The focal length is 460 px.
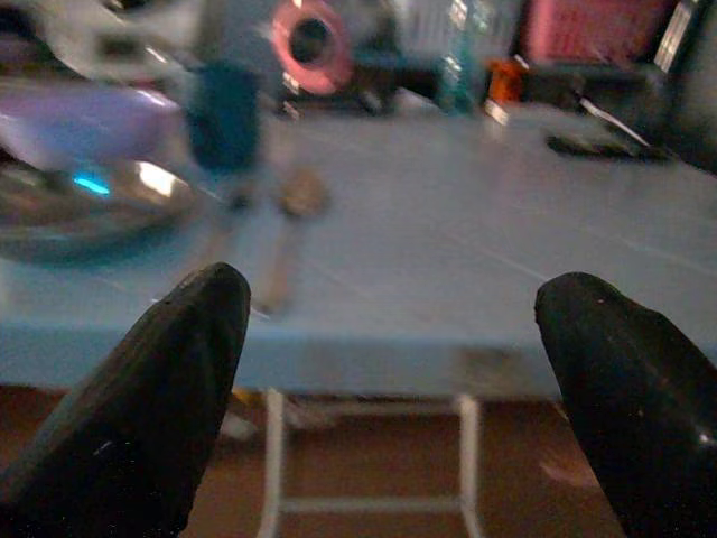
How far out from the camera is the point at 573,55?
0.770 m

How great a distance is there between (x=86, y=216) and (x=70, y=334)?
0.130 m

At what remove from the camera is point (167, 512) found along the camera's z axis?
65mm

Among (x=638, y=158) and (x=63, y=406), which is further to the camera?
(x=638, y=158)

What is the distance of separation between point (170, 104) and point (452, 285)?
1.072ft

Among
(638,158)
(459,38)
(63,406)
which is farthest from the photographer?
(459,38)

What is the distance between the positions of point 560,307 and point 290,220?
0.880 feet

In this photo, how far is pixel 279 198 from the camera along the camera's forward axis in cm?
37.3

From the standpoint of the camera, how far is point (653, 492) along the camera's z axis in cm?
6.4

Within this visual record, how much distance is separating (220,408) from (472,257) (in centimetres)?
24.9

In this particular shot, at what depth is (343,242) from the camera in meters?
0.312

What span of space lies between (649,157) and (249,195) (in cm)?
50.3

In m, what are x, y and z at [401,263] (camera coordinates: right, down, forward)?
(0.026, 0.001, 0.294)

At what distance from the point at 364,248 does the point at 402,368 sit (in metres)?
0.109

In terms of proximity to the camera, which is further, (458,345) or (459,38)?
(459,38)

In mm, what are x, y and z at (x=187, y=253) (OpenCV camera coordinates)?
(-108, -6, 283)

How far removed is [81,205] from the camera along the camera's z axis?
1.035 ft

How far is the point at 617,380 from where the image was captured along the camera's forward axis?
0.233ft

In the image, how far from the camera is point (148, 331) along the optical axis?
69mm

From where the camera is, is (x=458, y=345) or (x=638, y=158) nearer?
(x=458, y=345)

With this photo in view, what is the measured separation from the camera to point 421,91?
846mm

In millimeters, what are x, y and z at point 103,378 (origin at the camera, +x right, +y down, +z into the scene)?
(-35, 16, 61)

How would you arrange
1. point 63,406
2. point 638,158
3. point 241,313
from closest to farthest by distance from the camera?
point 63,406, point 241,313, point 638,158
